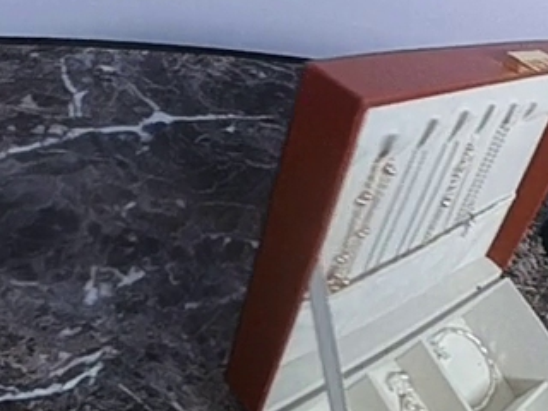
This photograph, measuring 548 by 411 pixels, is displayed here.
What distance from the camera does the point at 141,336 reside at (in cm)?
33.6

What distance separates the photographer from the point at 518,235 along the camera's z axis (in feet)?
1.282

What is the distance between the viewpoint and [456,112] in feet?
0.828

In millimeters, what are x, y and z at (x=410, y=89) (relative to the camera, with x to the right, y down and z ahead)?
(46, -39, 192)

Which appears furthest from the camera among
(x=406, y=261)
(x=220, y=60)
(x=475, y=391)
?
(x=220, y=60)

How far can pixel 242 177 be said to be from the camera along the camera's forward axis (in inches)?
17.59

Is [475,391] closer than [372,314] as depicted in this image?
No

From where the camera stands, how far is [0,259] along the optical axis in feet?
1.079

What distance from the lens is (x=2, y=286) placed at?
1.048 feet

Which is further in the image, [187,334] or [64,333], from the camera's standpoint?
[187,334]

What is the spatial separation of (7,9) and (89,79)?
0.098 m

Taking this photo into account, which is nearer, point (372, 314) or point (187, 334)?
point (372, 314)

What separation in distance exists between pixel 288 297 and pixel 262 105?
310 mm

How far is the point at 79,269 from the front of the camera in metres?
0.347

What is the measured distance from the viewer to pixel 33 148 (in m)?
0.389

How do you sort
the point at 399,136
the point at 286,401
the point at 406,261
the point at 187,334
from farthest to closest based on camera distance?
1. the point at 187,334
2. the point at 406,261
3. the point at 286,401
4. the point at 399,136

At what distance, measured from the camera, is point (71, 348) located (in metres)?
0.314

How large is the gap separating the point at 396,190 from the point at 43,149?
256 millimetres

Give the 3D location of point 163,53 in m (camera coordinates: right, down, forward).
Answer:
(-0.097, -0.135, 0.506)

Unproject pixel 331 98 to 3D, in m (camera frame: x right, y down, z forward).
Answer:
(0.018, -0.034, 0.182)

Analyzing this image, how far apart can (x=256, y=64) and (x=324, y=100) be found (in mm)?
378

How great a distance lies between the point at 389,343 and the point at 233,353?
0.104m

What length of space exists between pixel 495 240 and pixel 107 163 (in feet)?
0.924
